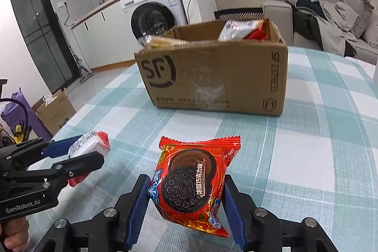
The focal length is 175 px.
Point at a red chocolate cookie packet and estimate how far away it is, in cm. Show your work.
Pixel: (190, 184)
Edges: (154, 175), (223, 185)
Apparent span = √((223 − 154)² + (185 − 175)²) = 70 px
Real span ≈ 4.3 cm
Depth = focal length × real span / apparent span = 175 × 4.3 / 70 = 10.8 cm
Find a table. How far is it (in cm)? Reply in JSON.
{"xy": [248, 143], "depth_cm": 21.4}
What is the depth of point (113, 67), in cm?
232.4
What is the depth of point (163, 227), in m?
0.163
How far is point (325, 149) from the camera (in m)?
0.172
